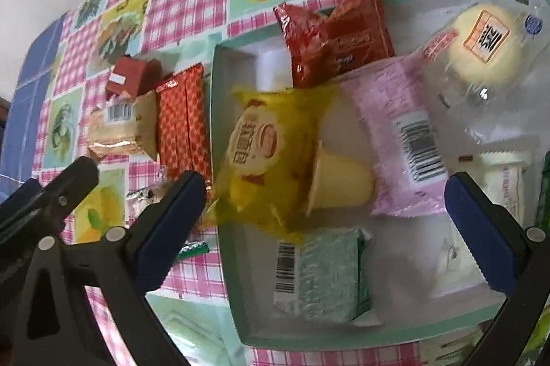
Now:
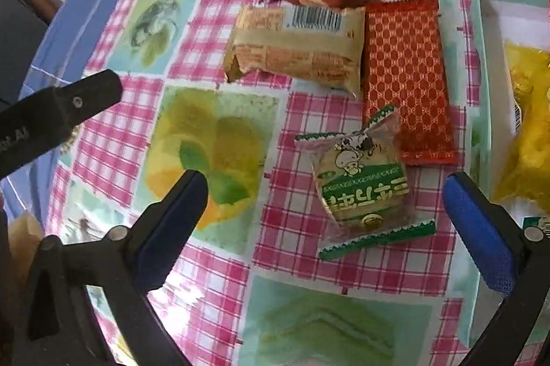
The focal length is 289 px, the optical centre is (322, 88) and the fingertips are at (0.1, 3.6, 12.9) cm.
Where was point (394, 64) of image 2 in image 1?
[172, 129]
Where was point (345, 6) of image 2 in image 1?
[139, 95]
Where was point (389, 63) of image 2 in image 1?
[169, 130]
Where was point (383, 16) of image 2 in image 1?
[165, 92]
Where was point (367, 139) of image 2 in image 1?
[150, 190]
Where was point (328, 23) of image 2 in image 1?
[124, 114]
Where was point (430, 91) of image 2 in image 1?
[192, 144]
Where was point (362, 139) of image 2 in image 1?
[148, 191]
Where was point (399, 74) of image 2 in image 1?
[175, 136]
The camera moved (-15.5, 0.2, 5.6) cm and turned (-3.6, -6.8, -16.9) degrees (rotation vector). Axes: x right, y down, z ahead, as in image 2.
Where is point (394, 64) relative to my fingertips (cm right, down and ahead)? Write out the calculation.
Same point in image 1: (172, 129)
Lens distortion: too large to triangulate
Depth by eye ≈ 18.5 cm
Right of the camera = (x − centre x) × depth / focal length = (394 − 322) × 18.5 / 289 = 4.6 cm
Down from the camera = (y − centre y) × depth / focal length = (64 − 88) × 18.5 / 289 = -1.5 cm
Offset = (right, down, depth) − fingertips = (4.6, -1.5, 18.5) − (0.1, 3.6, 12.9) = (4.5, -5.1, 5.6) cm
Would closing now pinch that exact spot? no
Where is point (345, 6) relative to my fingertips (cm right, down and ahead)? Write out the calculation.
Same point in image 1: (139, 95)
Lens distortion: too large to triangulate
Depth by eye ≈ 20.5 cm
Right of the camera ≈ 1.6 cm
Down from the camera ≈ -6.0 cm
Offset = (right, down, depth) − fingertips = (1.6, -6.0, 20.5) − (0.1, 3.6, 12.9) = (1.5, -9.6, 7.6) cm
Would closing now pinch that exact spot? no
